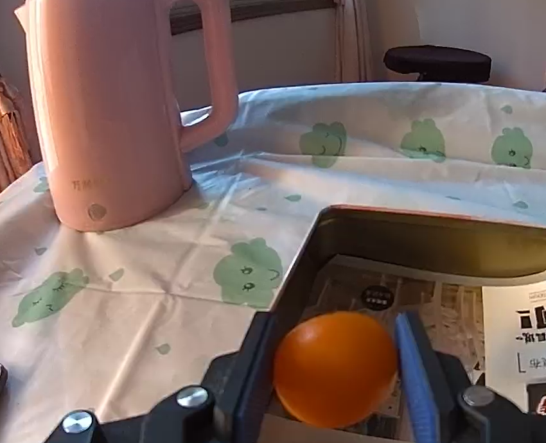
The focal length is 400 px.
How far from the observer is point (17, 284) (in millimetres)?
263

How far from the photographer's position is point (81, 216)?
0.312 metres

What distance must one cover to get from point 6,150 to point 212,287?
2.473 feet

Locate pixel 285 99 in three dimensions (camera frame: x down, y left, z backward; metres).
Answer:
(-0.126, -0.011, -0.395)

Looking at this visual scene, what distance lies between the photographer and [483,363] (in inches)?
6.45

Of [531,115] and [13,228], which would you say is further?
[531,115]

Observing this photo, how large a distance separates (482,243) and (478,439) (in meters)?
0.159

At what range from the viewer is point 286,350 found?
0.107 m

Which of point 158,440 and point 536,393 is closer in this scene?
point 158,440

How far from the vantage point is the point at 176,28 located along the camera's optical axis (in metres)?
1.199

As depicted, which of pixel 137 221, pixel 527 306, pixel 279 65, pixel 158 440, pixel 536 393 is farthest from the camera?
pixel 279 65

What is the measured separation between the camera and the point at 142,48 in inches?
10.98

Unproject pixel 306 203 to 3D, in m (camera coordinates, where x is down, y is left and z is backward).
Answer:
(-0.014, -0.027, -0.315)

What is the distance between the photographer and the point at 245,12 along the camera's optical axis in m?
1.478

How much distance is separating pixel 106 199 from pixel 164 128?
77mm

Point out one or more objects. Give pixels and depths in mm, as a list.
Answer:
- orange (336, 388): 97 mm
- tablecloth (123, 317): 226 mm
- metal tray (431, 227): 206 mm
- pink kettle (123, 105): 287 mm

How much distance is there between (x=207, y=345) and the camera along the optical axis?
0.660 ft

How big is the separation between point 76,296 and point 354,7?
2260 mm
